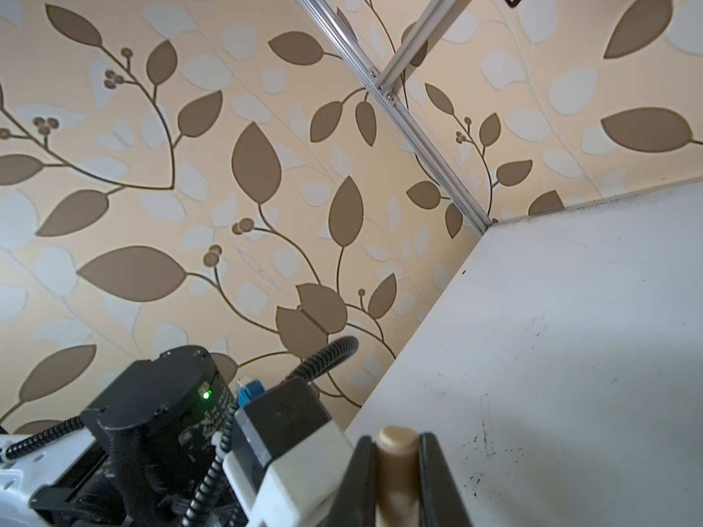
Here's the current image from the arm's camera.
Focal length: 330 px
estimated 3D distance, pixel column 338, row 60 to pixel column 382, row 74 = 12.1cm.
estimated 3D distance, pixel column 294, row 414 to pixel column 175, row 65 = 75.3cm.
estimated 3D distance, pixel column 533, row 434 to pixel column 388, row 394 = 32.4cm.
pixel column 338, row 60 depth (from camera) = 78.3cm.
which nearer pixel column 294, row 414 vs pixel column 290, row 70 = Pixel column 294, row 414.
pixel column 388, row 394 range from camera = 63.8cm.
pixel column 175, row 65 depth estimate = 68.7cm.
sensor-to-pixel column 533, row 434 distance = 34.8cm.
